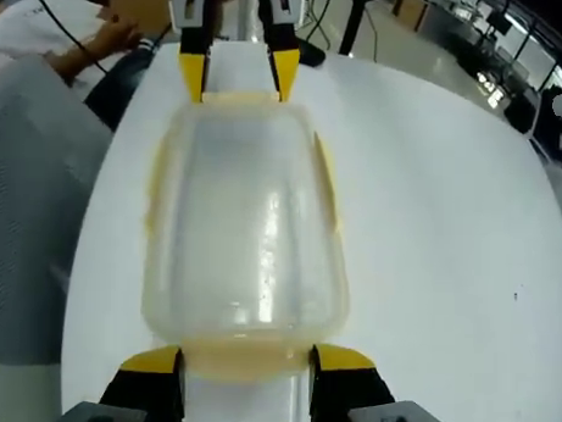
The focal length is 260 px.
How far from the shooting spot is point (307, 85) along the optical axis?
1.208ft

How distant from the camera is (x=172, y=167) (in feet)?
0.67

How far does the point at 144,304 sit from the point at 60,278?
114 millimetres

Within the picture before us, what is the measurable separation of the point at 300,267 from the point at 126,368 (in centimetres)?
13.2

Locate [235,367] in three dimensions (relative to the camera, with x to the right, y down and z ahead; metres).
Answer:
(-0.019, 0.071, 0.101)

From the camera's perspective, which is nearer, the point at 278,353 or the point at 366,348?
the point at 278,353

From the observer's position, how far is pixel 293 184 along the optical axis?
210 mm

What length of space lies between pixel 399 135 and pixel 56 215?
45.9cm

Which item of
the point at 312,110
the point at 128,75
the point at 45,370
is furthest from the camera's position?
the point at 128,75

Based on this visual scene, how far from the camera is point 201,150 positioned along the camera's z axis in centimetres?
21.3

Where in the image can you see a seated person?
(45, 28)

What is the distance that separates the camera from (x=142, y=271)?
0.20 metres

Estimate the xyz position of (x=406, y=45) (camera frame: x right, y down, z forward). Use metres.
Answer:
(1.781, -2.221, 2.664)

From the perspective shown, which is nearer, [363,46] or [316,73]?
[316,73]

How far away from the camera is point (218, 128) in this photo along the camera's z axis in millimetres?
224

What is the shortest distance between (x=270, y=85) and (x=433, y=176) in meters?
0.27

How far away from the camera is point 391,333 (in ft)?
0.70

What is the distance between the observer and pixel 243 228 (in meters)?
0.19
